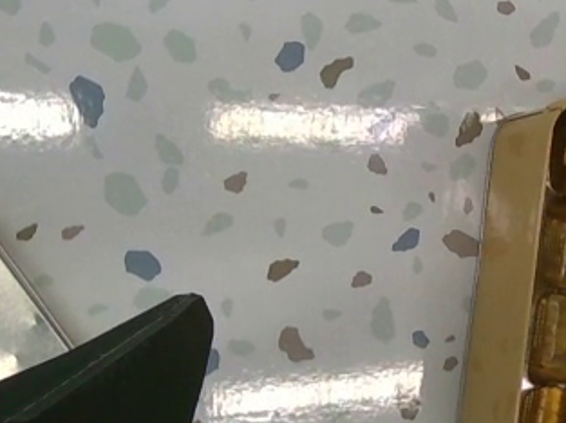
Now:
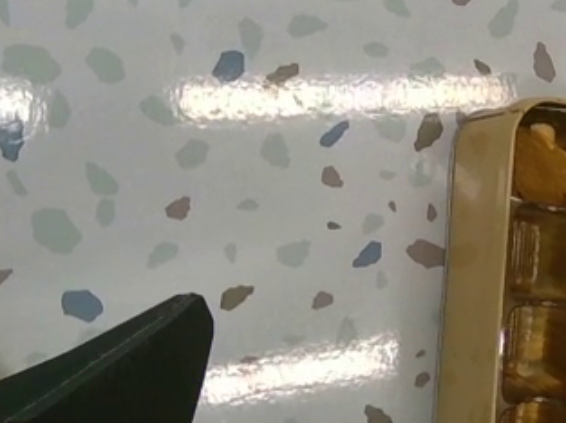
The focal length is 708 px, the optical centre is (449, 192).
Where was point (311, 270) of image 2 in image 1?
[353, 250]
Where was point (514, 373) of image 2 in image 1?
[539, 363]
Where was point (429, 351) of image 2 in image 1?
[458, 337]
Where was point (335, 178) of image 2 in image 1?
[380, 165]
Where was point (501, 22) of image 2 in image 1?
[542, 32]
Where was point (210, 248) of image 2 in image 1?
[262, 221]
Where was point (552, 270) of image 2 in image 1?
out of view
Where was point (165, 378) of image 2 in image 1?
on the gripper
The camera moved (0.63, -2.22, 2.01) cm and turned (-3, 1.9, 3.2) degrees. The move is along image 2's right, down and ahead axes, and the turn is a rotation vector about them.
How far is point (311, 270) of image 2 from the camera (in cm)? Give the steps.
In image 1: (353, 250)
Lens distortion: small
With the camera's turn undone = (353, 250) rotated by (3, -1.9, -3.2) degrees = (332, 219)
Shift in y = 219 - 270 = -51 px
Pixels from centre = 219 - 192 = 27 px
Depth = (focal length · move down - pixels from centre · move ahead) / shift = (708 · (-2.22) - 27 · 2.01) / (-51) = (-1571.76 - 54.27) / (-51) = -1626.03 / (-51) = 31.9 cm
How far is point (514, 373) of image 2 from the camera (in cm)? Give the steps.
In image 1: (539, 363)
Lens distortion: small
With the camera's turn undone = (539, 363) rotated by (3, -1.9, -3.2) degrees = (523, 319)
Shift in y = 319 - 373 = -54 px
Pixels from centre = 319 - 192 = 127 px
Depth = (focal length · move down - pixels from centre · move ahead) / shift = (708 · (-2.22) - 127 · 2.01) / (-54) = (-1571.76 - 255.27) / (-54) = -1827.03 / (-54) = 33.8 cm
